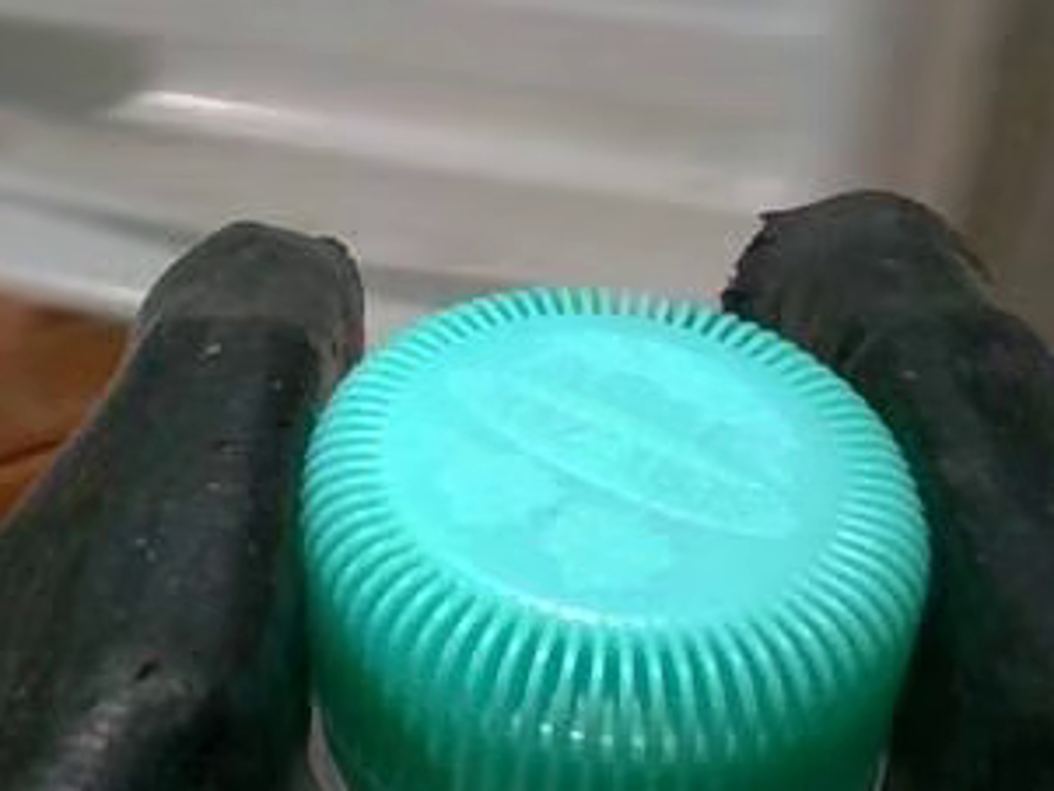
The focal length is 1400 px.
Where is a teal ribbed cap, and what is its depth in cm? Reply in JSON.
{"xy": [621, 537], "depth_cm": 6.3}
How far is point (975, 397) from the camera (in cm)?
6.9
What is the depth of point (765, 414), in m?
0.070
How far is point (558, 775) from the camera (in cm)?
5.9
